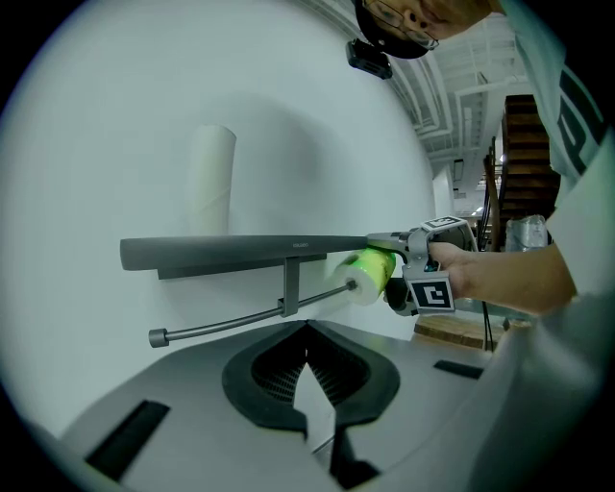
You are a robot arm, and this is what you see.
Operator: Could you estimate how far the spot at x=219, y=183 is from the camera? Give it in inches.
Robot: 4.1 inches
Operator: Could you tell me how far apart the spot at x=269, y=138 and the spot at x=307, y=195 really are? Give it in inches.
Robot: 4.7 inches
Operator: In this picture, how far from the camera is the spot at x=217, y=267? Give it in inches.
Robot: 6.7 inches
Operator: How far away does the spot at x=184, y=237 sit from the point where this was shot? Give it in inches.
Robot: 3.2 inches
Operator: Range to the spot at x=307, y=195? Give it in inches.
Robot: 10.3 inches
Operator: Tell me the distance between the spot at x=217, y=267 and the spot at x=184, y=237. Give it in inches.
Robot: 4.1 inches
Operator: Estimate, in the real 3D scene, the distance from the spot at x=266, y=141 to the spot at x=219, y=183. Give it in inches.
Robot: 6.1 inches
